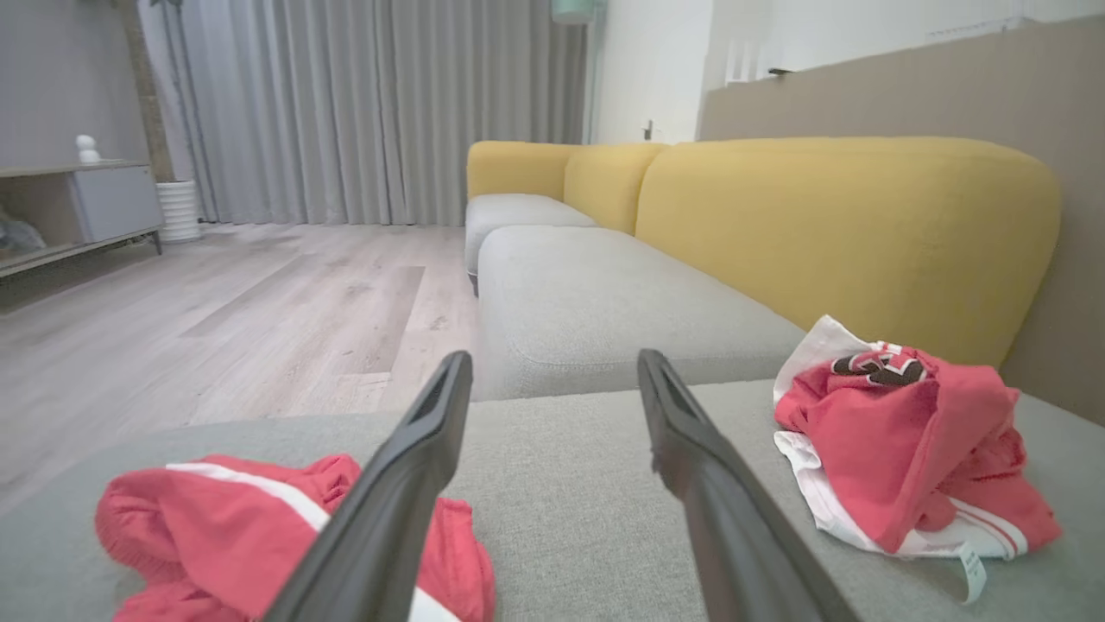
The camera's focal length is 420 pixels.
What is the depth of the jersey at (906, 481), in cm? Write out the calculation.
Real size ≈ 13.2 cm
Opposite edges: (872, 551), (963, 365)
Size in pixels = √((963 - 872)² + (551 - 365)²) = 207 px
Depth = focal length × real size / size in pixels = 420 × 13.2 / 207 = 26.8 cm
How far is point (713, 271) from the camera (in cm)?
112.4
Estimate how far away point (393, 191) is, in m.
3.34
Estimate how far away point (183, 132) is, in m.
2.84
